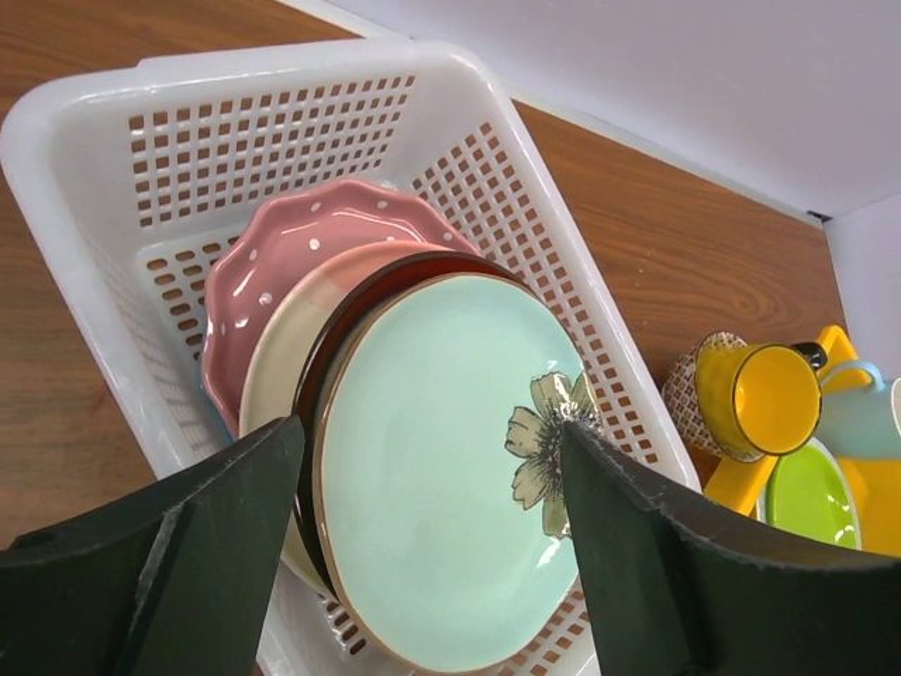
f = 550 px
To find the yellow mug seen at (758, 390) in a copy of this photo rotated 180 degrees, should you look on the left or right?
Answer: Left.
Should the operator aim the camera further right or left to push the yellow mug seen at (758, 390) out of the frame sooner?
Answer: Left.
